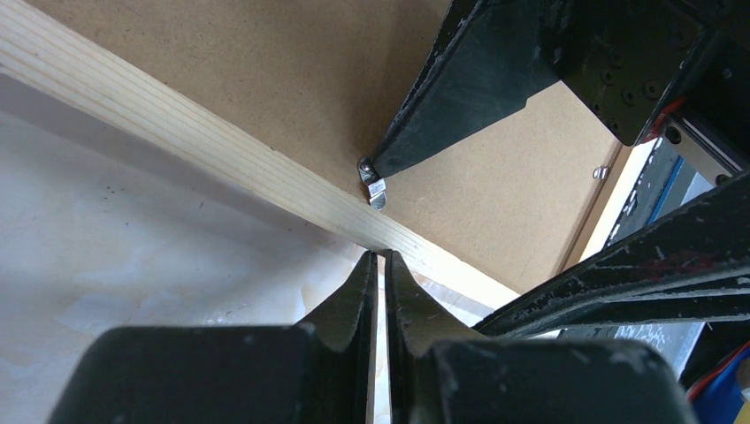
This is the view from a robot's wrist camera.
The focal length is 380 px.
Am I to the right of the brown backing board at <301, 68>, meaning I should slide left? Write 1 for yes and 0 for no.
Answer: 1
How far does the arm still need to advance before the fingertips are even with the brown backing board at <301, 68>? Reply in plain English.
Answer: The along-axis distance from the fingertips to the brown backing board at <301, 68> works out to 0.030 metres.
